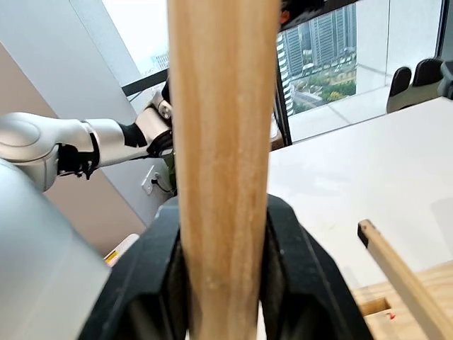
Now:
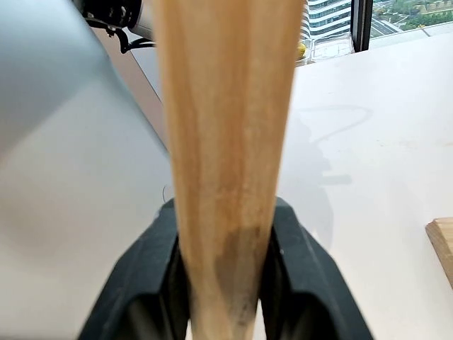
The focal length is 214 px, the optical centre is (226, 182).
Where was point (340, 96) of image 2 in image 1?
hidden
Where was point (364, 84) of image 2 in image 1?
[283, 170]
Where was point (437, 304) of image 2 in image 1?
out of view
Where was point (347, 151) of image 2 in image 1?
hidden
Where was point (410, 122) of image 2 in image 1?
[315, 201]
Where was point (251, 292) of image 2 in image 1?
on the gripper
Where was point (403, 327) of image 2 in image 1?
out of view
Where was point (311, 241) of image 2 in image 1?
on the gripper
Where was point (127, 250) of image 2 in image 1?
on the gripper
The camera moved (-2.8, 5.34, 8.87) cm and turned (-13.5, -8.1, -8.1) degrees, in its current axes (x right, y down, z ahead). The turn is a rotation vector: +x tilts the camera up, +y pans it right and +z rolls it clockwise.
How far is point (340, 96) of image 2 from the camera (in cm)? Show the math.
In image 1: hidden, so can't triangulate
Estimated depth: about 39.1 cm
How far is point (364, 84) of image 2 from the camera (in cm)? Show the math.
In image 1: (283, 170)
Lens distortion: small
Without the rotation = (283, 170) rotated by (13.5, 8.1, 8.1) degrees = (325, 127)
Parallax in y = 127 - 84 = 43 px
Pixels from centre = 127 - 182 = -55 px
Depth = (focal length * move down - pixels from centre * move ahead) / parallax = (214 * 5.34 - (-55) * 8.87) / 43 = (1142.76 - (-487.85)) / 43 = 1630.61 / 43 = 37.9 cm
